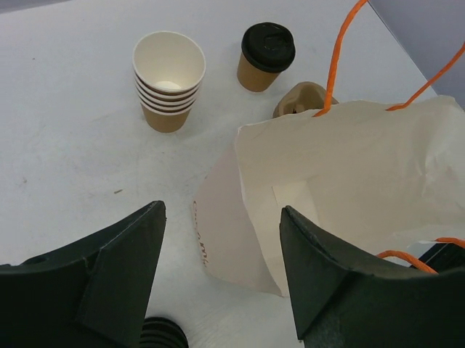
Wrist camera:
Determine whether the cup at 269,48 is wider than 10 centimetres. Answer in JSON. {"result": false}
Report the depth value at the cup at 269,48. I need it in cm. Answer in JSON. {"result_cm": 43.5}
